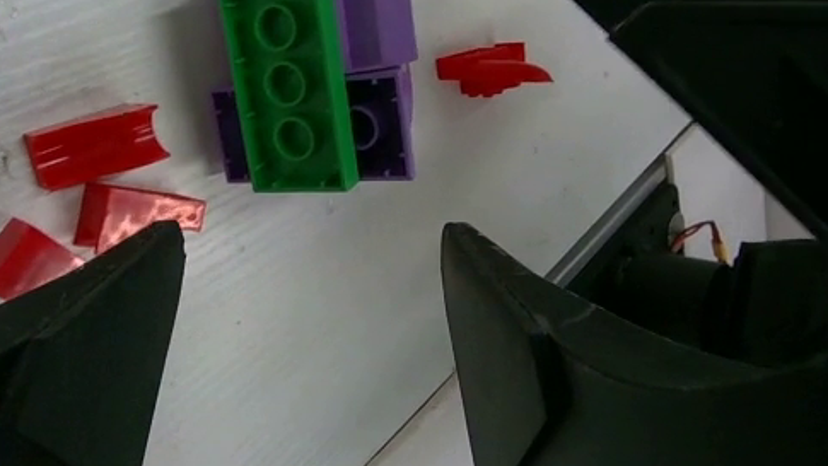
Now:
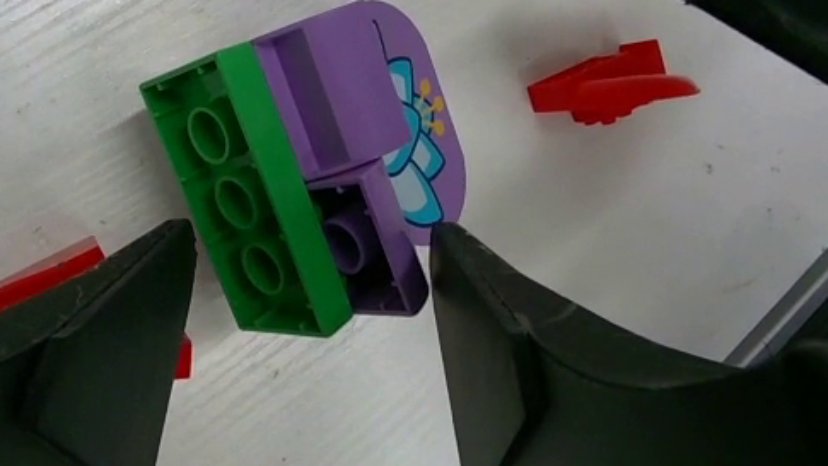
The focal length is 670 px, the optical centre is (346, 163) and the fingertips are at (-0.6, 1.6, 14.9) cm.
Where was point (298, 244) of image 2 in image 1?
[338, 119]
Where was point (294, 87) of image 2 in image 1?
[346, 4]
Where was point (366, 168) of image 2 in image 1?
[397, 69]
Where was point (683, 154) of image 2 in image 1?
[520, 138]
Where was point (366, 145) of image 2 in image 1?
[394, 54]
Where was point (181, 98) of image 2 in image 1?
out of view
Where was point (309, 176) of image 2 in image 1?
[347, 71]
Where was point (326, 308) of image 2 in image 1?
[349, 170]
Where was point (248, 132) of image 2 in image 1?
[323, 28]
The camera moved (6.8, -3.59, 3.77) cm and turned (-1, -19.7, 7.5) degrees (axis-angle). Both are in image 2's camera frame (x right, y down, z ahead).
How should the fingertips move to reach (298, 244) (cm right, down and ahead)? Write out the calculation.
In image 1: (338, 119)
Lens distortion: small
Corrected for the turn = (338, 119) rotated by (1, 19.7, -7.5) degrees = (569, 90)
Shift in x = 569 - 298 = 271 px
Pixels from centre = 569 - 346 = 223 px
Depth = (focal length * move right - pixels from centre * move ahead) / shift = (670 * 6.8 - 223 * 3.77) / 271 = (4556 - 840.71) / 271 = 3715.29 / 271 = 13.7 cm
Right of the camera = (x - centre x) * depth / focal length = (298 - 346) * 13.7 / 670 = -1.0 cm
Down from the camera = (y - centre y) * depth / focal length = (244 - 163) * 13.7 / 670 = 1.7 cm
From the fingertips = (right, down, depth) - fingertips = (-1.0, 1.7, 13.7) - (-0.6, 1.6, 14.9) = (-0.4, 0.1, -1.2) cm
Between the fingers? yes
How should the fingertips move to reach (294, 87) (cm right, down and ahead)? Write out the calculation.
In image 1: (346, 4)
Lens distortion: small
Corrected for the turn = (346, 4) rotated by (1, 19.7, -7.5) degrees = (562, -32)
Shift in x = 562 - 294 = 268 px
Pixels from centre = 562 - 346 = 216 px
Depth = (focal length * move right - pixels from centre * move ahead) / shift = (670 * 6.8 - 216 * 3.77) / 268 = (4556 - 814.32) / 268 = 3741.68 / 268 = 14.0 cm
Right of the camera = (x - centre x) * depth / focal length = (294 - 346) * 14.0 / 670 = -1.1 cm
Down from the camera = (y - centre y) * depth / focal length = (87 - 163) * 14.0 / 670 = -1.6 cm
From the fingertips = (right, down, depth) - fingertips = (-1.1, -1.6, 14.0) - (-0.6, 1.6, 14.9) = (-0.5, -3.2, -0.9) cm
Between the fingers? no
